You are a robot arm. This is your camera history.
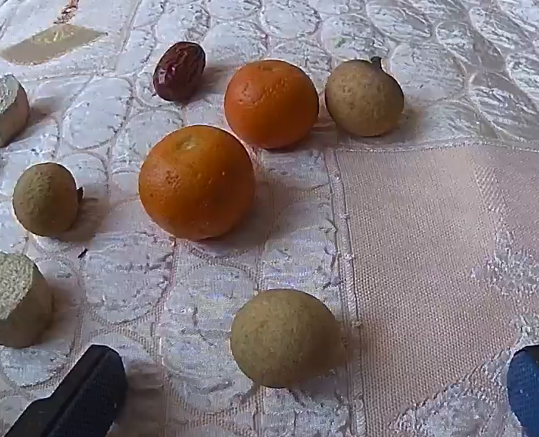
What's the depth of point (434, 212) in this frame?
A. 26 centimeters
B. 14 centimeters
B
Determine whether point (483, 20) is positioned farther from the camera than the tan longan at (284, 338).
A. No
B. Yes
B
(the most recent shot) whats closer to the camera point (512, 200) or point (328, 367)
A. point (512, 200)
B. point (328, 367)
B
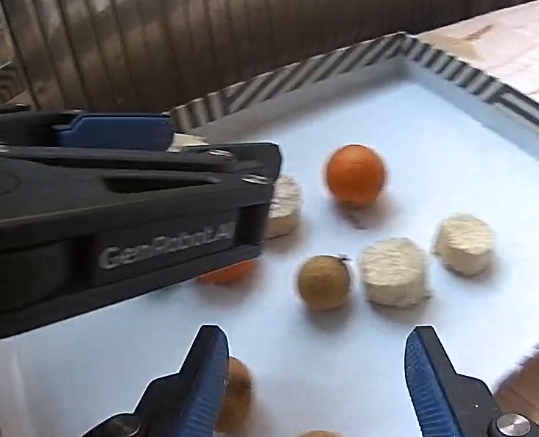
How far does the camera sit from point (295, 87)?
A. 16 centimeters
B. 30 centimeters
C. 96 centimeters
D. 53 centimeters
B
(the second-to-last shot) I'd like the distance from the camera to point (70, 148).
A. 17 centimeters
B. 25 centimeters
A
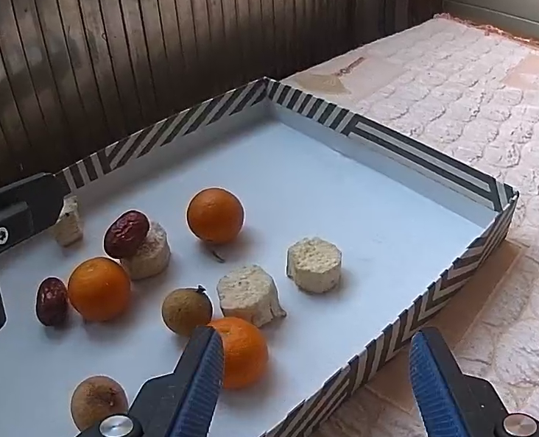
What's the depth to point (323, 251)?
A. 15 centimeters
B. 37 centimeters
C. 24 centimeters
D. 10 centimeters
C
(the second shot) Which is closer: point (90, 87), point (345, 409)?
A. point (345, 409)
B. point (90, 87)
A
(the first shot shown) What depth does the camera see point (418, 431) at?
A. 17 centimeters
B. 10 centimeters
B
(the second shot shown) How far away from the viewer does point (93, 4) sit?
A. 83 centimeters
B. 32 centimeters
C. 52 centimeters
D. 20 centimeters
B
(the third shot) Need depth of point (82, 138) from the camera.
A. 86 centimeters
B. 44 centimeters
B
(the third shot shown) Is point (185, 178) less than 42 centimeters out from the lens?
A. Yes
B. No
A
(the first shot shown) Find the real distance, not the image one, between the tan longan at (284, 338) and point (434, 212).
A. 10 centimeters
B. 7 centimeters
B
